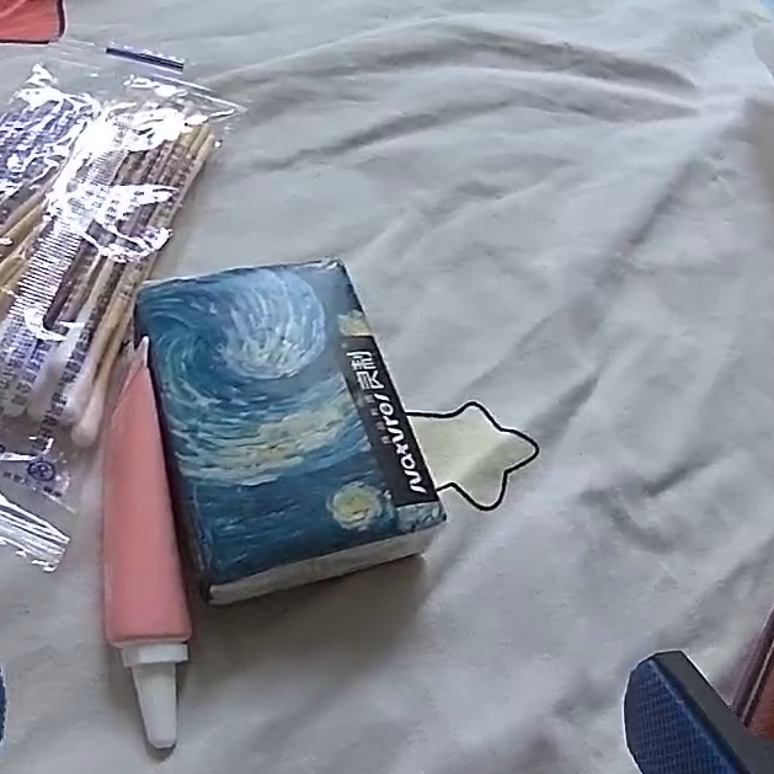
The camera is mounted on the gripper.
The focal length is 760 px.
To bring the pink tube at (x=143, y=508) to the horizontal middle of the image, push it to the right.
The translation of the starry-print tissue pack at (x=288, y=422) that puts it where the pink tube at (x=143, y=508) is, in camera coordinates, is 2.6 cm to the left, 1.6 cm down and 0.3 cm back.
